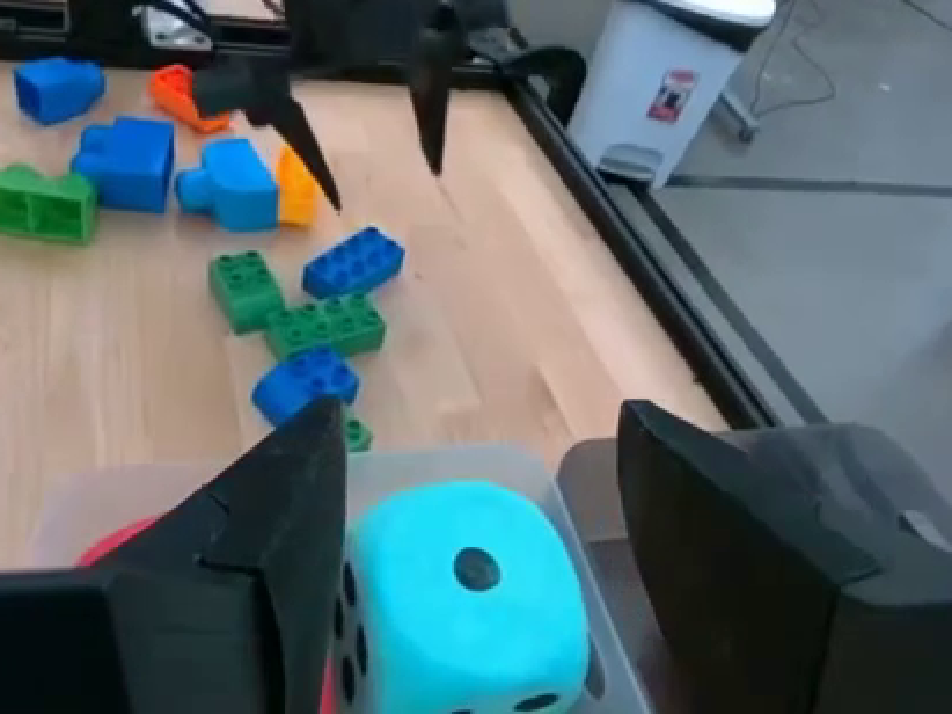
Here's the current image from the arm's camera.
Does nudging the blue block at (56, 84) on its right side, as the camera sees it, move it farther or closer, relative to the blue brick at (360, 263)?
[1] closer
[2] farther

2

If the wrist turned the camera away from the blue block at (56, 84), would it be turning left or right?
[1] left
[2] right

2

